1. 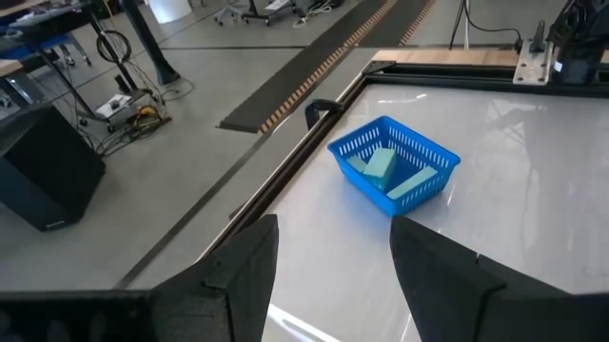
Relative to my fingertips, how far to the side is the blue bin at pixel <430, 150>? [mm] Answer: 159 mm right
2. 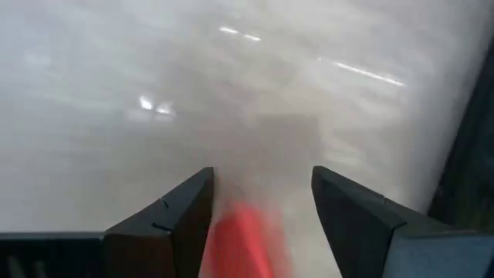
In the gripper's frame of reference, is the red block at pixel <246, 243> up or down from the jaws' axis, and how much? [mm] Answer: 38 mm down
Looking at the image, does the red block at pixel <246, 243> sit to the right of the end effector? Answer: no
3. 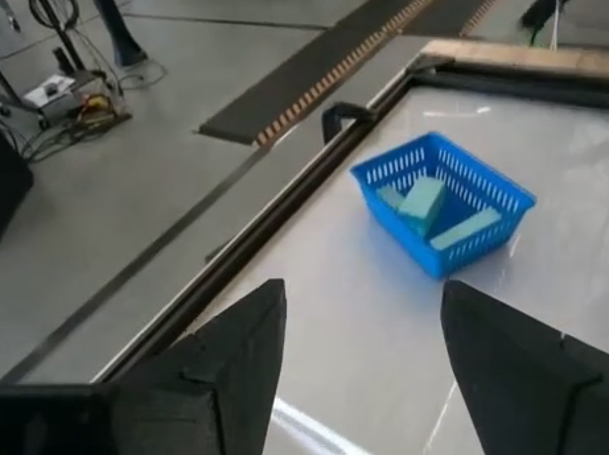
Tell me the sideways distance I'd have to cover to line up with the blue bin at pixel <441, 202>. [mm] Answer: 115 mm right
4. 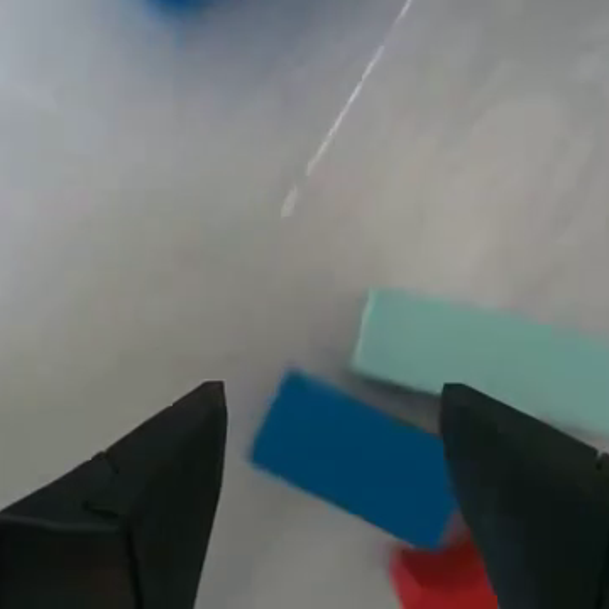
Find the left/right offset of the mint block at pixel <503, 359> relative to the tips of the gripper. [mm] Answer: 62 mm right
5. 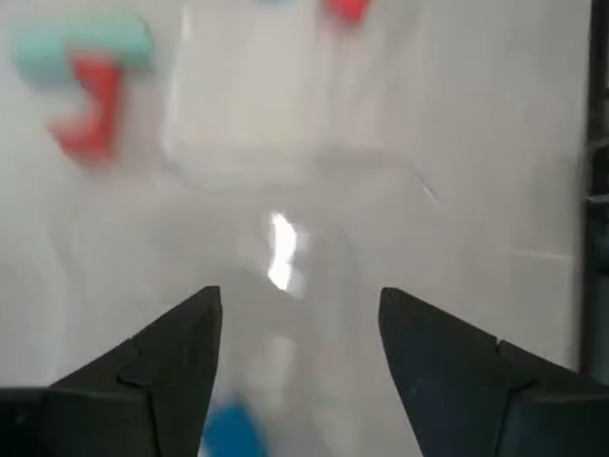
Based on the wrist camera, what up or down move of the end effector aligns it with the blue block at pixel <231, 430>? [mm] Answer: 141 mm down
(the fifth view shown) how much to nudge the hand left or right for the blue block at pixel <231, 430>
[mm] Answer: 31 mm left
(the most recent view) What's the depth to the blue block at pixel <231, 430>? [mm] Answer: 246 mm
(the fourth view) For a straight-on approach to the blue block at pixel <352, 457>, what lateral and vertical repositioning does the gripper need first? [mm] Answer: 12 mm right; 53 mm down
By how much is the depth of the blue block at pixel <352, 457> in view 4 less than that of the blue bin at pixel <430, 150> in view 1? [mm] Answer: 243 mm
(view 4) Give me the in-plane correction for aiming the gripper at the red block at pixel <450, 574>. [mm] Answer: 45 mm right; 89 mm down
